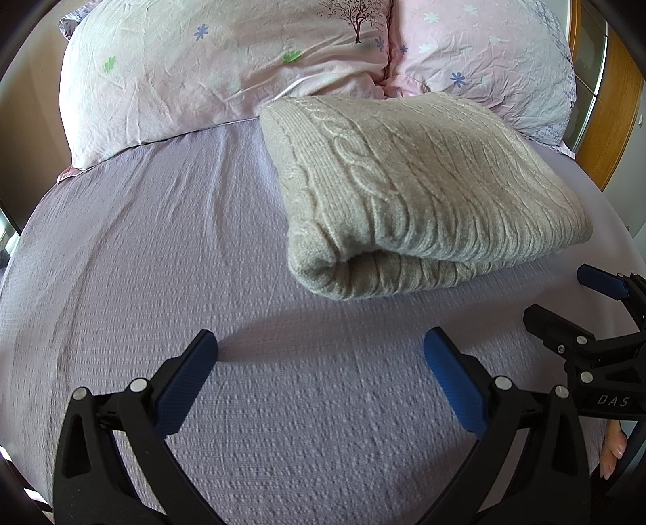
| pixel (x=303, y=227) depth (from camera) | 3.3 inches. |
| distance from pixel (x=205, y=394) to pixel (x=213, y=464) | 1.4 inches. |
| depth to pixel (x=303, y=312) | 4.9 inches. |
| depth reading for pixel (x=315, y=326) | 4.8 inches. |
| distance camera to pixel (x=190, y=68) | 7.5 inches. |
